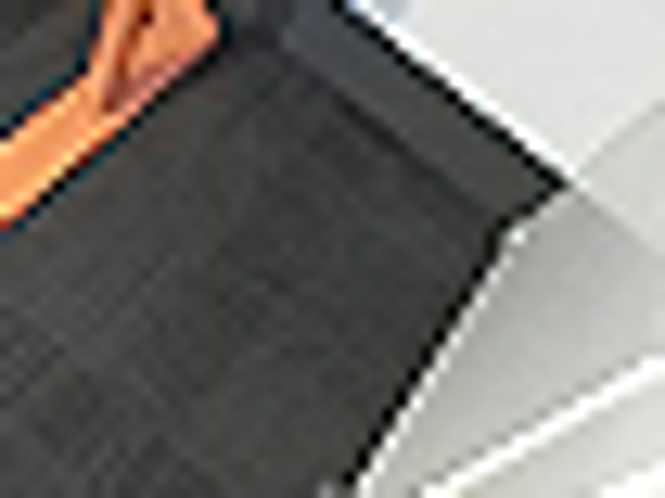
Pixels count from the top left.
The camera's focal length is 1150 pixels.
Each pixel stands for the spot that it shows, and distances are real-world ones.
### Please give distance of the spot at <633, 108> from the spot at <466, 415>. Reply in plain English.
16.1 in

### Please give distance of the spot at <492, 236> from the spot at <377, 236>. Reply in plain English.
6.1 in

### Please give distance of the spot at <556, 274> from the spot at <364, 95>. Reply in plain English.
14.9 in

